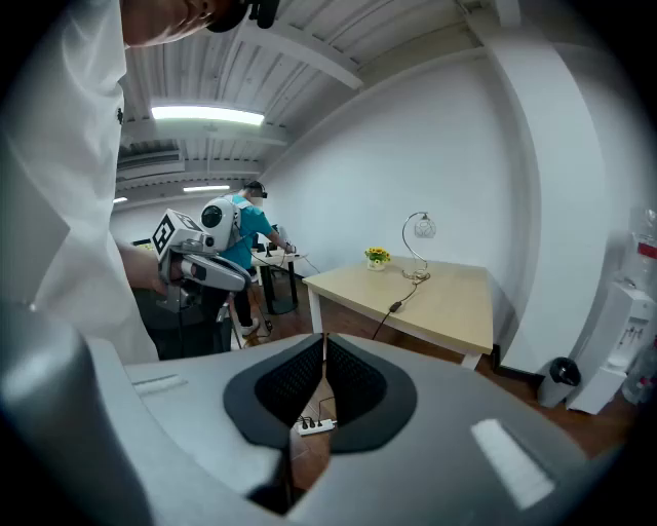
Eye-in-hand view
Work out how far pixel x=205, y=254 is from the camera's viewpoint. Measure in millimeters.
Around 215 mm.
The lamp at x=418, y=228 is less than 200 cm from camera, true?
Yep.
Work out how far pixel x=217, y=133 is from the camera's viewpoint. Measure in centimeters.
157 cm.
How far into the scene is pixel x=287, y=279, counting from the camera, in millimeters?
The camera is 3111 mm from pixel x=287, y=279.
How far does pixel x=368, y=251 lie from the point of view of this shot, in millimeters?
1099 mm from the camera.
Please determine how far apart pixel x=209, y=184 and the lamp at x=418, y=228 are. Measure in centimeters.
Estimated: 580 cm.
